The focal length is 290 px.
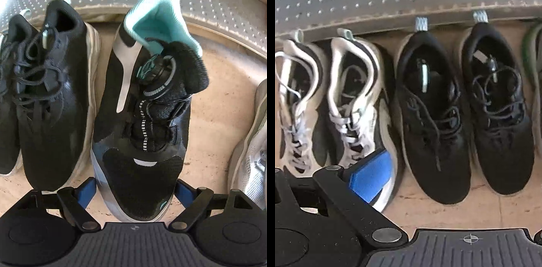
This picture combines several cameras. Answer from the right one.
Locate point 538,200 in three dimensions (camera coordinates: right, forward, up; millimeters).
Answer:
(200, 413, -113)

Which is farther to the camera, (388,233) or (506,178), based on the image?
(506,178)

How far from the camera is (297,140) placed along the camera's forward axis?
378 millimetres

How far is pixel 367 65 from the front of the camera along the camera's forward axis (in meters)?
0.353

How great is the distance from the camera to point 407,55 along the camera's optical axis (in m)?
0.341

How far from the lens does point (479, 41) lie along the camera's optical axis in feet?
1.080

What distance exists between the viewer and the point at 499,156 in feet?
1.202

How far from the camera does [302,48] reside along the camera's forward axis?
343mm

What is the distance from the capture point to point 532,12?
352 mm

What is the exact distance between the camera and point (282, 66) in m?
0.366

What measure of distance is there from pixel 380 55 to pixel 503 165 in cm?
22.4

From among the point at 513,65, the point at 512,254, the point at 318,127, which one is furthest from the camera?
the point at 318,127

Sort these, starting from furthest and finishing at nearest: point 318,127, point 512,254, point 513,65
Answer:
point 318,127, point 513,65, point 512,254

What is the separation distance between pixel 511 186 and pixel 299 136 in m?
0.301

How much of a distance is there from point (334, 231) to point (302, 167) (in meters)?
0.351

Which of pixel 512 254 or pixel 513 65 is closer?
pixel 512 254

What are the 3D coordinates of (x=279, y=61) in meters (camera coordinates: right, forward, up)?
(-0.185, 0.362, 0.091)

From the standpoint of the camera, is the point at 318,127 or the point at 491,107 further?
the point at 318,127

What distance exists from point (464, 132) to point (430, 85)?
0.249 ft

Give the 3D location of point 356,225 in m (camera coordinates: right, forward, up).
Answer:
(-0.015, 0.074, -0.025)

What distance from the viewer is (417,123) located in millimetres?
350

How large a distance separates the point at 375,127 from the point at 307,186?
0.274 m

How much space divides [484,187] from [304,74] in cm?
31.0
